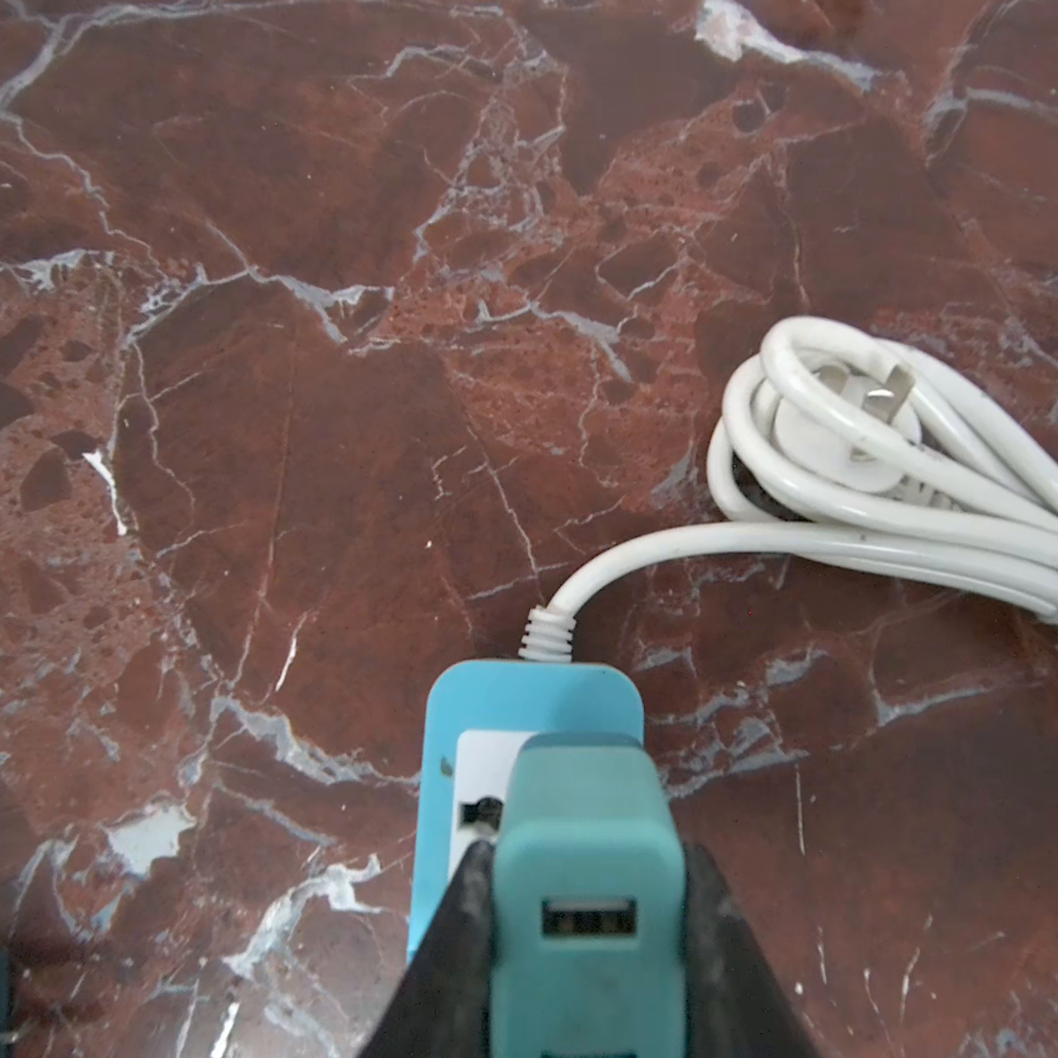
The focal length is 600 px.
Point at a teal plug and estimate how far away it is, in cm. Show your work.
Pixel: (587, 981)
Edges: (493, 895), (683, 895)
Size in the image = 683 - 493 = 190 px
True size ≈ 2.4 cm
Depth = focal length × true size / size in the image = 600 × 2.4 / 190 = 7.6 cm
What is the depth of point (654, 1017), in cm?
6.2
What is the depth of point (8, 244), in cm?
19.1
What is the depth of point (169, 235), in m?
0.193
